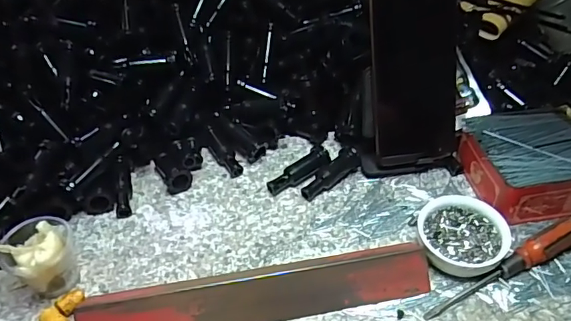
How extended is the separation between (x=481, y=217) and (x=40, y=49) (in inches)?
17.00

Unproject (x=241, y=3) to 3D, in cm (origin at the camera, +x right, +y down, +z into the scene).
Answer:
(-4.8, -17.2, 53.6)

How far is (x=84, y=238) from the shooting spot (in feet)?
1.41

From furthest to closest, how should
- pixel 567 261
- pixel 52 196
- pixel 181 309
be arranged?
pixel 52 196 > pixel 567 261 > pixel 181 309

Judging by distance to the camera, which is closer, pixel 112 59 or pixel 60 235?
pixel 60 235

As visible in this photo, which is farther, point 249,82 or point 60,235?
point 249,82

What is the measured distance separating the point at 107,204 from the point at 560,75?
52.8cm

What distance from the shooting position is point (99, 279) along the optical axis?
39.8cm

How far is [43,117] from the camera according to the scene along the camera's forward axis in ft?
1.47

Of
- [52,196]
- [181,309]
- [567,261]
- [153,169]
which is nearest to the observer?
[181,309]

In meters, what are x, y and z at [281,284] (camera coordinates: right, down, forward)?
(-0.003, 0.094, 0.369)

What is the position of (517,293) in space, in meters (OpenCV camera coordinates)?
(0.183, 0.105, 0.373)

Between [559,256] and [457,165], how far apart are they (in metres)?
0.12

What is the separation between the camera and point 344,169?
18.66 inches

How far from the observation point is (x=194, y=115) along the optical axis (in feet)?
1.66

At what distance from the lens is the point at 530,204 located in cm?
40.7

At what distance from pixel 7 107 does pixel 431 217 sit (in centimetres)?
40.6

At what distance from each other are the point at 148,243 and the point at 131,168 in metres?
0.10

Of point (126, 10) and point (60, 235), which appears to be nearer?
point (60, 235)

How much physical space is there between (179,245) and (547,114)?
1.239 feet

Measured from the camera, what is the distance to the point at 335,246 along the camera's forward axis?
1.356 feet

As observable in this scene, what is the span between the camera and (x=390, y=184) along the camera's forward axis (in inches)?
18.35

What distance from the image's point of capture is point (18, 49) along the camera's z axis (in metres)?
0.47
